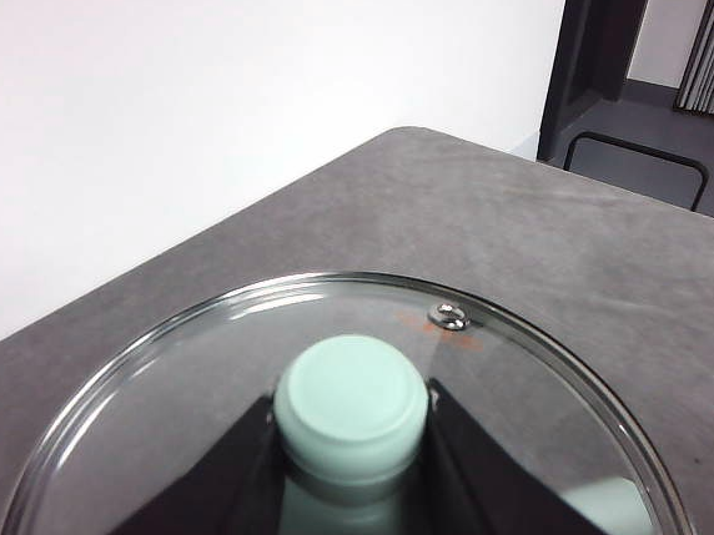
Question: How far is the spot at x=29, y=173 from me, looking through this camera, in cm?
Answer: 48.1

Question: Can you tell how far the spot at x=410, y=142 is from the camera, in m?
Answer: 0.853

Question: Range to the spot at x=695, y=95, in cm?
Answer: 283.4

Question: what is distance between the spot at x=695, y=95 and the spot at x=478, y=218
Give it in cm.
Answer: 275.0

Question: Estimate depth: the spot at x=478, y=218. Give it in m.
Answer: 0.693

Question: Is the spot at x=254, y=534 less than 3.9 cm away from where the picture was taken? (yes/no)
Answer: No.

